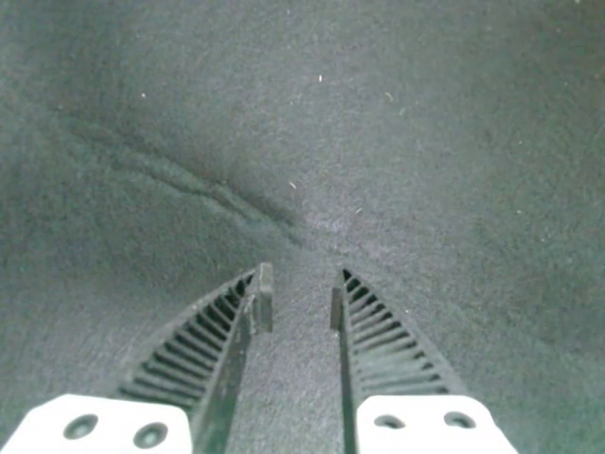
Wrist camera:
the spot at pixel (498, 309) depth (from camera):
154 millimeters
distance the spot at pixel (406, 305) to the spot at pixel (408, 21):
112 millimeters
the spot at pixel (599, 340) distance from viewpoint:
153 millimeters
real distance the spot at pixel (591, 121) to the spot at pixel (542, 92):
22 millimeters
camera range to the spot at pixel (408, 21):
170 millimeters
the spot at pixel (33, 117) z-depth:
158 millimeters
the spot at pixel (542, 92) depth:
168 millimeters
